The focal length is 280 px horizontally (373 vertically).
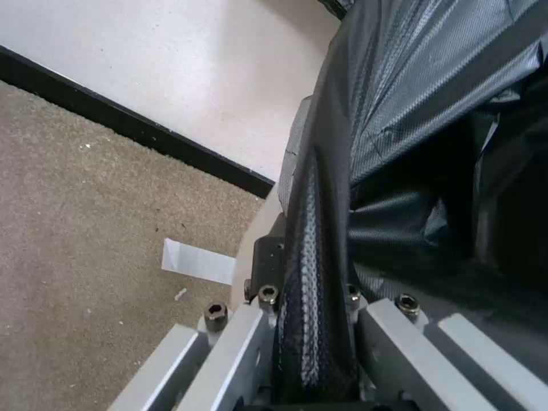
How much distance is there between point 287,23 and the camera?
1.547 feet

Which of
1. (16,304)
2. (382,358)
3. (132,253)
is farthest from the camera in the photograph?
(132,253)

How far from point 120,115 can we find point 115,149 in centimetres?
5.3

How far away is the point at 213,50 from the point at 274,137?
20.1 centimetres

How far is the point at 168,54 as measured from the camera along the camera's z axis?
490mm

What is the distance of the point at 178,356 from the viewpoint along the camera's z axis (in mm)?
81

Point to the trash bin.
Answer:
(249,245)

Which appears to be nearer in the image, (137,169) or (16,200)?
(16,200)

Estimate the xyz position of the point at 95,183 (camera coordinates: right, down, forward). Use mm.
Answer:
(-334, -35, 516)

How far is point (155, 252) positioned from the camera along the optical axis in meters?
0.534

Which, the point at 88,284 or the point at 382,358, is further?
the point at 88,284

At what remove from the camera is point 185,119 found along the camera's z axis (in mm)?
584

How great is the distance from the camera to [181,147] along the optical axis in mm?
624

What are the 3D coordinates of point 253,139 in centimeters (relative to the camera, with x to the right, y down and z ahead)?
(-4.6, -11.8, 63.4)

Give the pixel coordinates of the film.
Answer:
(311, 285)

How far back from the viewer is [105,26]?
451 mm

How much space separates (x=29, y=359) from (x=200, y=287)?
26.3cm

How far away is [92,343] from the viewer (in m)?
0.421

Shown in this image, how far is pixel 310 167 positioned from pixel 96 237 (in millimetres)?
494
